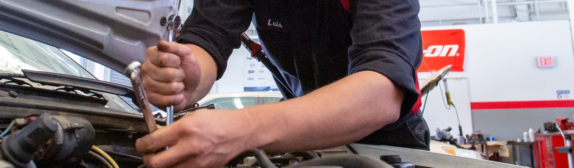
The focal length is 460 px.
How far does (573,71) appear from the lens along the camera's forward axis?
6.72 m

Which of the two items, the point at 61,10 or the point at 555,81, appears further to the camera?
the point at 555,81

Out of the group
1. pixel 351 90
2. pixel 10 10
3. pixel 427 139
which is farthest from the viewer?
pixel 427 139

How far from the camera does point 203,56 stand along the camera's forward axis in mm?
1101

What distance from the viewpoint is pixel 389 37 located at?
92 cm

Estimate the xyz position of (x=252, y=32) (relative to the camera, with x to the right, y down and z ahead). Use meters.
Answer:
(-0.66, -0.96, 8.57)

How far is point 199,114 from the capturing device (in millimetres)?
631

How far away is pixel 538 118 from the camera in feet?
22.0

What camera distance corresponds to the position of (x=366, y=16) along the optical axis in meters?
0.98

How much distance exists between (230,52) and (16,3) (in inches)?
21.0

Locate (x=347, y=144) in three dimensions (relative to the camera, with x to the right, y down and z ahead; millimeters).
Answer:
(135, 137, 1077)

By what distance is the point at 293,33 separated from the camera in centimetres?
127

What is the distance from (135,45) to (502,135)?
6451 mm

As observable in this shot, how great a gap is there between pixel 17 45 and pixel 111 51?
1.47ft

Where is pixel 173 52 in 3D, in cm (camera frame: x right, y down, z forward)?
(-21, -6, 85)

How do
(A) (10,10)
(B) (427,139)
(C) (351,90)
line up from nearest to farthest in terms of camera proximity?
(C) (351,90) → (A) (10,10) → (B) (427,139)

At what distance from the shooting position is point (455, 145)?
3804mm

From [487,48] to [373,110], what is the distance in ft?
21.8

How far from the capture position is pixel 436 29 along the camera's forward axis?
694cm

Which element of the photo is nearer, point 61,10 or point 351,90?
point 351,90

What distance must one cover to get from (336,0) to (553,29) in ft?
22.0

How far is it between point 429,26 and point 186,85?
8622 mm

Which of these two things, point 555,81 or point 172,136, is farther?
point 555,81
